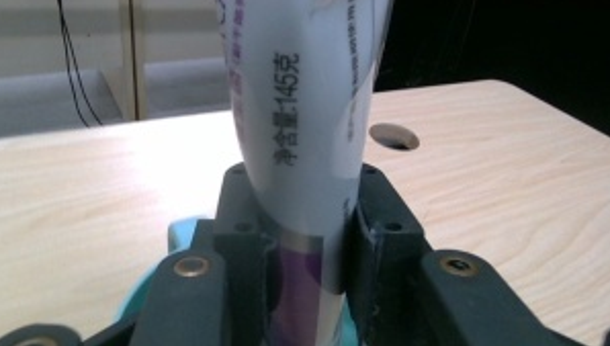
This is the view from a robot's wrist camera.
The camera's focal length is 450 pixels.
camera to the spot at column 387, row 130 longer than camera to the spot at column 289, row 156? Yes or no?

yes

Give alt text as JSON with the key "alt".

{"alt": "White and purple tube held between dark gripper jaws over a light wood table"}

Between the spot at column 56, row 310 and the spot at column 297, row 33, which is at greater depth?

the spot at column 56, row 310

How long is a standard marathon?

A standard marathon is 42.195 kilometres long.

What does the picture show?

A dark gripper holds a white and purple tube with Chinese text above a light wood tabletop, with a teal object partly hidden behind it.

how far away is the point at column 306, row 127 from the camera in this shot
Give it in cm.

7.3 centimeters

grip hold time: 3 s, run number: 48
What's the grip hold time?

3 s

